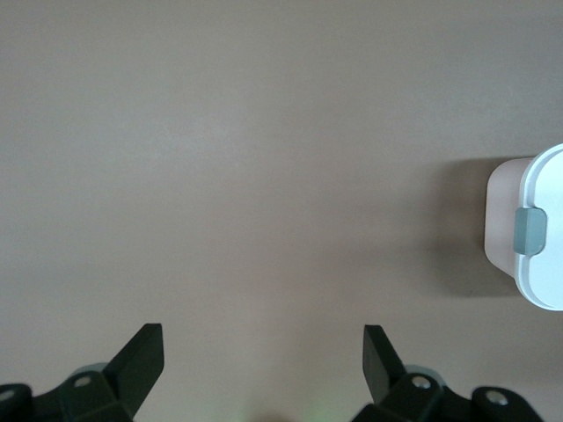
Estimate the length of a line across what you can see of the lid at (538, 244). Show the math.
Actual span ≈ 21.2 cm
Opposite edges: (538, 156), (538, 305)
Span in pixels = 305 - 156 = 149 px
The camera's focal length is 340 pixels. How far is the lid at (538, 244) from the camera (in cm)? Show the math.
Distance = focal length · actual span / span in pixels = 340 · 21.2 / 149 = 48.4 cm
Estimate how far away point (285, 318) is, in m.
0.655
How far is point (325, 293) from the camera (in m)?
0.646
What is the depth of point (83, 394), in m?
0.099
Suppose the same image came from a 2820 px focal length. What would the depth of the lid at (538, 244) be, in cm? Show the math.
Distance = focal length · actual span / span in pixels = 2820 · 21.2 / 149 = 401.2 cm
